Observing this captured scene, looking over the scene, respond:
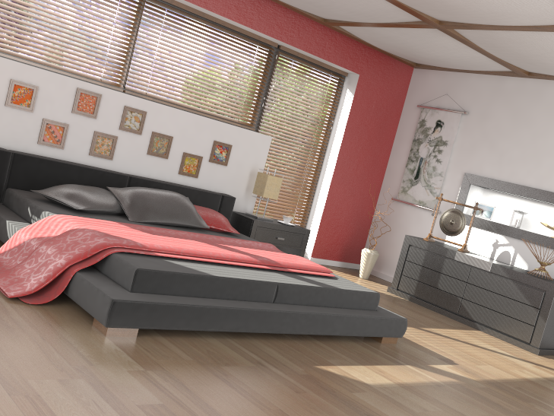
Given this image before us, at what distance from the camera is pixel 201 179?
6.20m

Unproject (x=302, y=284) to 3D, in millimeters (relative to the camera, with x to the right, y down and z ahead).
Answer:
(153, 468, 4092)

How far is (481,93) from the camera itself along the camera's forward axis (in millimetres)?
6936

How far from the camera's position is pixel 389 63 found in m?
7.46

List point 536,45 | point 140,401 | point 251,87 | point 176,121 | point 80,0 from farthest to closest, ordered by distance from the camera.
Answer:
point 251,87
point 176,121
point 80,0
point 536,45
point 140,401

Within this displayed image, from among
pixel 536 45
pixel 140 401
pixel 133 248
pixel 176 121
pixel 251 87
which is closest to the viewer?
pixel 140 401

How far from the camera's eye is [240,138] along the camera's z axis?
6360 mm

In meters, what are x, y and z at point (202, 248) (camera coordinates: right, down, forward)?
(-0.46, 0.25, 4.17)

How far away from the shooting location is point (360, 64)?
23.6 ft

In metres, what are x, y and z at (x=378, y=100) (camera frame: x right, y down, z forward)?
(1.12, -1.19, 7.47)

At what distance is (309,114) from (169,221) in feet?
8.59

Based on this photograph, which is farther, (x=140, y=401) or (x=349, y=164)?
(x=349, y=164)

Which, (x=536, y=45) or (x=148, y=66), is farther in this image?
(x=148, y=66)

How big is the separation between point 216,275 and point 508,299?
3109 millimetres

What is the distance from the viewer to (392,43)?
6.35 m

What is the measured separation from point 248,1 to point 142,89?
49.8 inches

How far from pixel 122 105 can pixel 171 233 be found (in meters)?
1.53

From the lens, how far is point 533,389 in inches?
167

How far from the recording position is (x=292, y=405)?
9.49 feet

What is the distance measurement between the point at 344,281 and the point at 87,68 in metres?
2.79

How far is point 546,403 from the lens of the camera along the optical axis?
13.0ft

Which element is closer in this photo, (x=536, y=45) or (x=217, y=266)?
(x=217, y=266)

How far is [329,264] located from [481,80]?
8.42 feet
